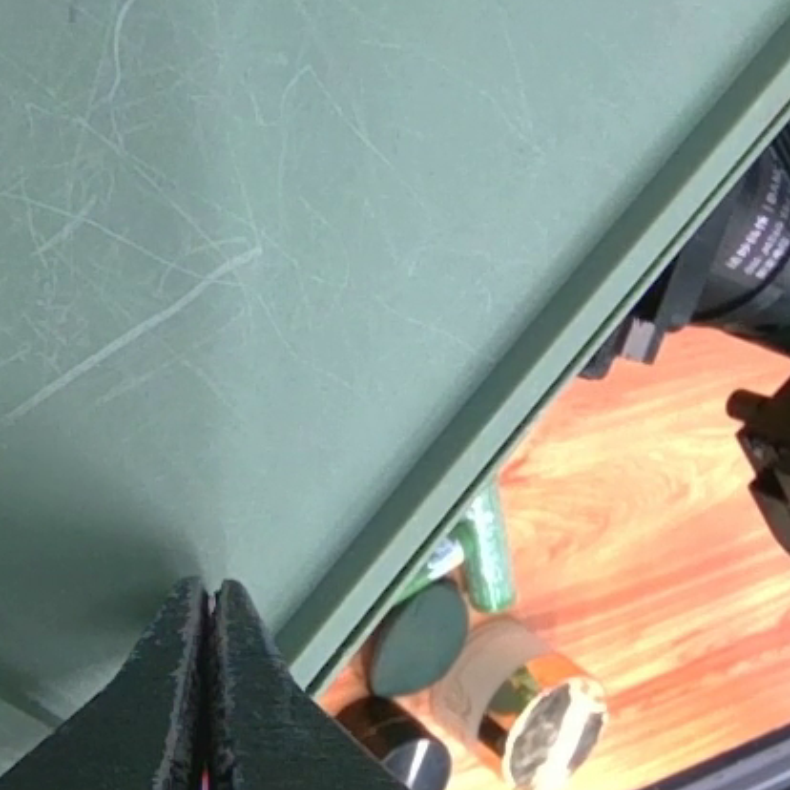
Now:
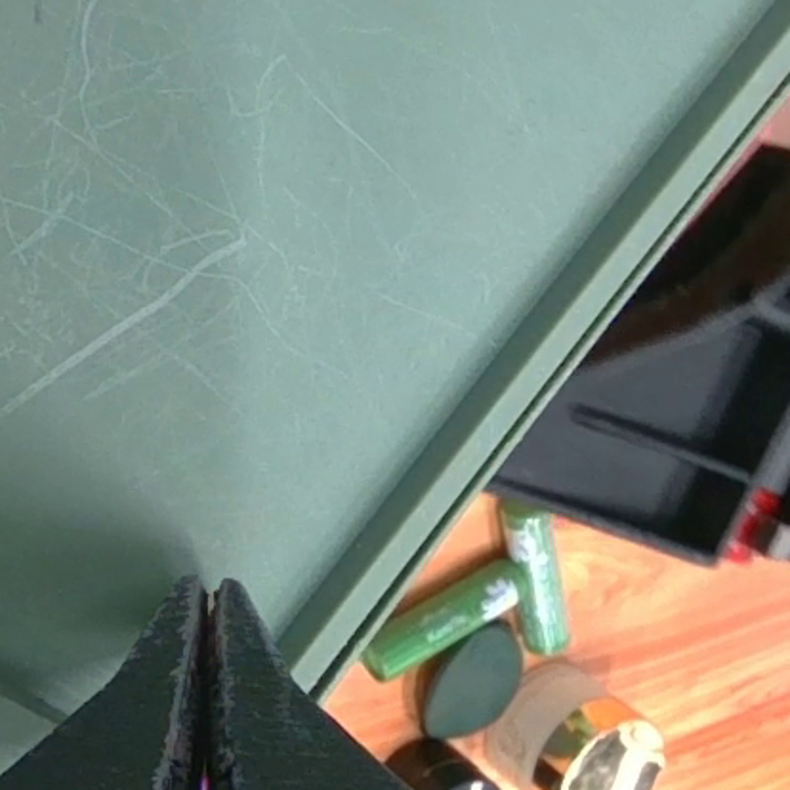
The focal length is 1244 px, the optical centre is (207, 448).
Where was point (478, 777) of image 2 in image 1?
[424, 735]
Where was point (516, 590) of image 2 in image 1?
[462, 548]
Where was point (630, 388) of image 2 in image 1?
hidden
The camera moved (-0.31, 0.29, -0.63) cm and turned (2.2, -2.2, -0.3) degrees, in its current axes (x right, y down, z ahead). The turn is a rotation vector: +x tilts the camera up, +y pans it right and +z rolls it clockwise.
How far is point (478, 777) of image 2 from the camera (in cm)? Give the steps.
In image 1: (424, 735)
Lens distortion: small
With the camera's turn undone = (424, 735) rotated by (-2.2, 2.2, 0.3) degrees = (474, 789)
Disparity in y = 789 - 777 = 12 px
Pixels from centre = 789 - 448 = 341 px
Depth = (focal length × move down - pixels from centre × move ahead) / disparity = (1244 × 0.29 - 341 × (-0.63)) / 12 = (360.76 - (-214.83)) / 12 = 575.59 / 12 = 48.0 cm
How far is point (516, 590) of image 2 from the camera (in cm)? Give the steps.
In image 1: (462, 548)
Lens distortion: small
With the camera's turn undone = (462, 548) rotated by (-2.2, 2.2, 0.3) degrees = (513, 599)
Disparity in y = 599 - 590 = 9 px, too small to triangulate
Estimated depth ≈ 47.2 cm
